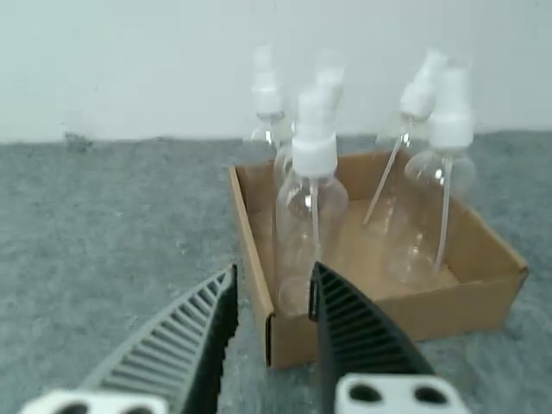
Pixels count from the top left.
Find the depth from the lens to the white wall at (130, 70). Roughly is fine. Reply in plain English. The white wall at (130, 70) sits 44 cm from the camera.
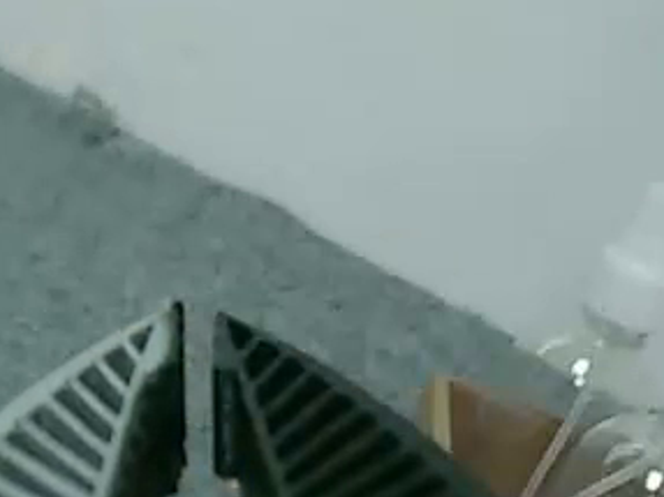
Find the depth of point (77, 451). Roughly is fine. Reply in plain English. Point (77, 451) sits 10 cm from the camera.
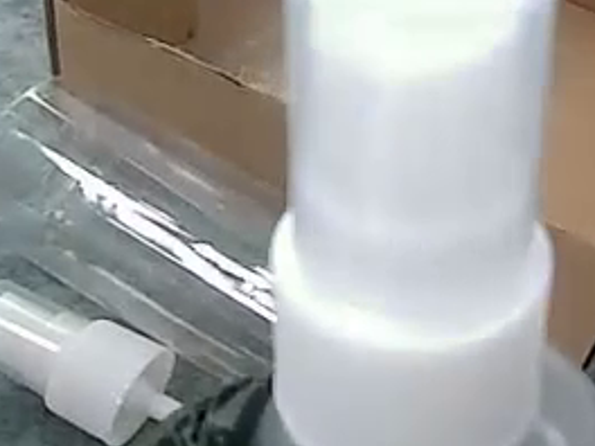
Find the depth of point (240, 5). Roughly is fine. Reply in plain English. Point (240, 5) sits 28 cm from the camera.
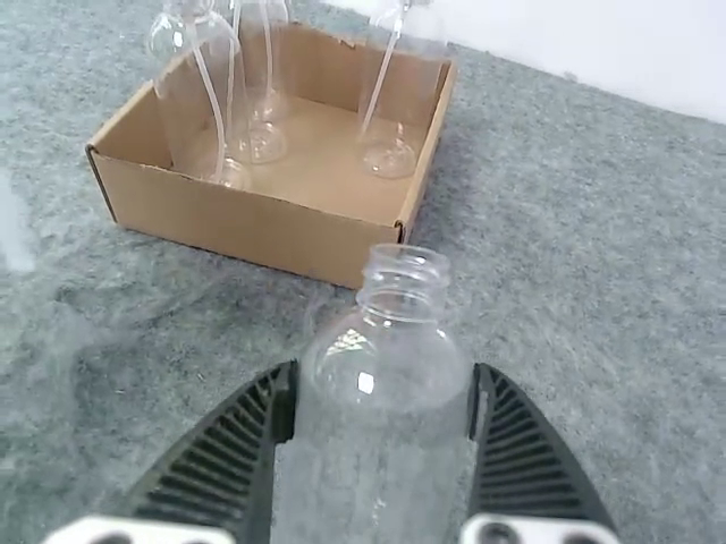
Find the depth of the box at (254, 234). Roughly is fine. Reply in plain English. The box at (254, 234) sits 26 cm from the camera.
